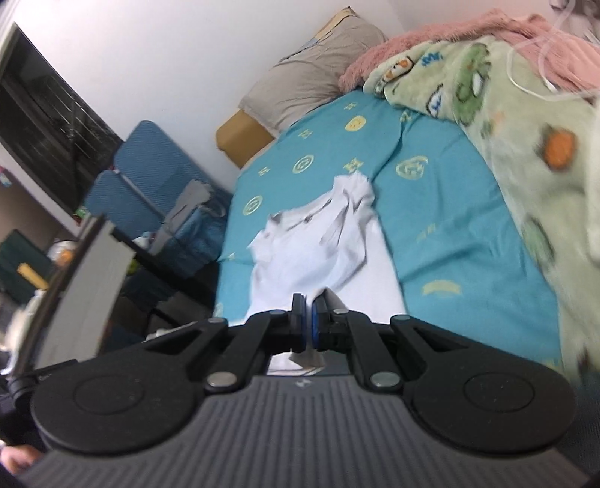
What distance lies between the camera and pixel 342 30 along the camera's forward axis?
953 millimetres

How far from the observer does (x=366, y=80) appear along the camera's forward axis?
75.0 cm

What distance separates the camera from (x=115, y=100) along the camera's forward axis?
3.665 ft

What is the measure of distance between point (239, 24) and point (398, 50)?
2.629ft

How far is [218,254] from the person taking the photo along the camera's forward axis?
4.156 ft

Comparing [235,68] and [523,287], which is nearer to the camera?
[523,287]

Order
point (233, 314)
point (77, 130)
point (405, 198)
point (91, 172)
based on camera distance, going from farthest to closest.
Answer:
point (91, 172)
point (77, 130)
point (233, 314)
point (405, 198)

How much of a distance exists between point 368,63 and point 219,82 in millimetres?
755

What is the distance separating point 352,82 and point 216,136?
0.72 m

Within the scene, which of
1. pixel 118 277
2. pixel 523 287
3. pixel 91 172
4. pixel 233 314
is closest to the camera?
pixel 523 287

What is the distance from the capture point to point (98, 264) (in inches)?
28.26

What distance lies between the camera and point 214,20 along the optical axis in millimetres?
970

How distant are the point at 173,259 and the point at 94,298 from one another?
57.1 centimetres

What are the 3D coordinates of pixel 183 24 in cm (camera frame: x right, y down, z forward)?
(-57.6, -99.5, 95.3)

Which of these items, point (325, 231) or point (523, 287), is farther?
point (325, 231)

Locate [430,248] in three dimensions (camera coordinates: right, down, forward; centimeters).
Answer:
(18.1, 2.1, 37.5)

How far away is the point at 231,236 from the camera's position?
829 mm

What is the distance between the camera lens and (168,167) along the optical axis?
137.0cm

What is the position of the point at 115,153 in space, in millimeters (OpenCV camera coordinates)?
(-1132, -480, 1337)

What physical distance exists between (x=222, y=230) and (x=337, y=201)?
32.35 inches

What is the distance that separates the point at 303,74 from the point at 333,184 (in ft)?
2.21

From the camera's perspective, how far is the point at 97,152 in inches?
52.93
